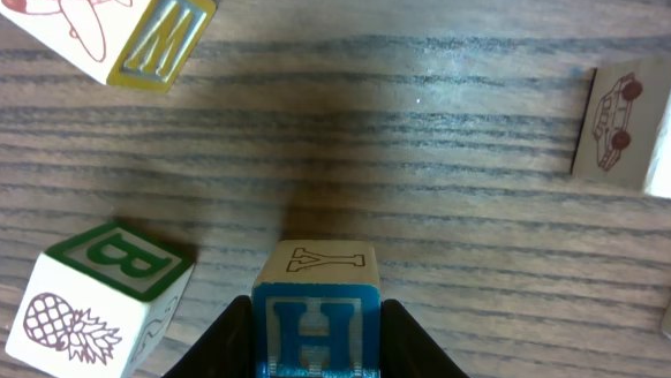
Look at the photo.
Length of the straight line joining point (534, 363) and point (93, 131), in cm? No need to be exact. 16 centimeters
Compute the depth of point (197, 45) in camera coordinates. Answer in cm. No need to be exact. 11 centimeters
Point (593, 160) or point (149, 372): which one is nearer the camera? point (593, 160)
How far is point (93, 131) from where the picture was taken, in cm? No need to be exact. 11 centimeters
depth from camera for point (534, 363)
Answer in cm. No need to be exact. 12 centimeters
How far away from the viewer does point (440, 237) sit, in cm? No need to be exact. 11 centimeters
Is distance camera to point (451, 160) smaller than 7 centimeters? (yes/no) no
